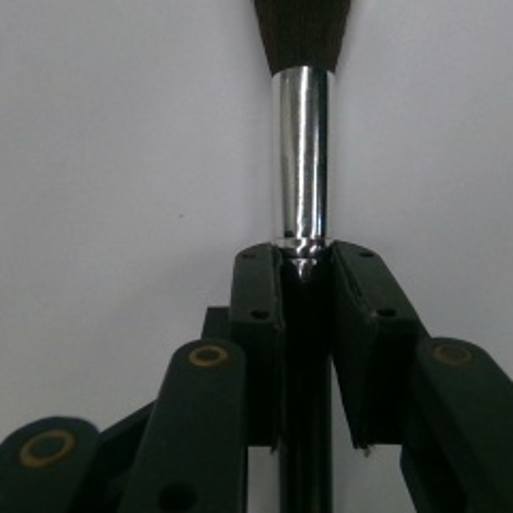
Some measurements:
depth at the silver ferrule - 3 inches
